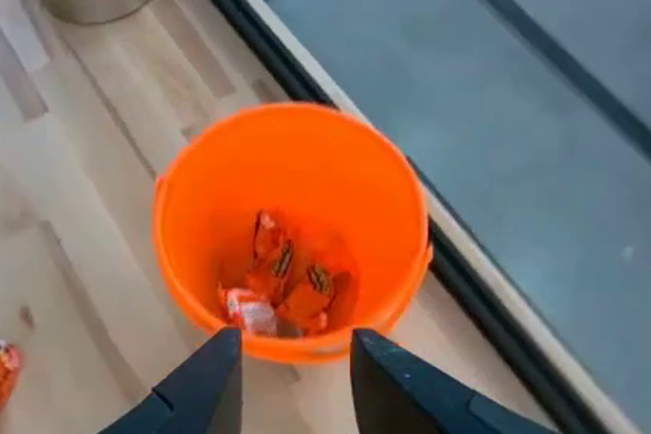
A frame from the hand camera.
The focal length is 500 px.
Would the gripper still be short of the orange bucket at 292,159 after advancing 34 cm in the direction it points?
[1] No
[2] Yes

1

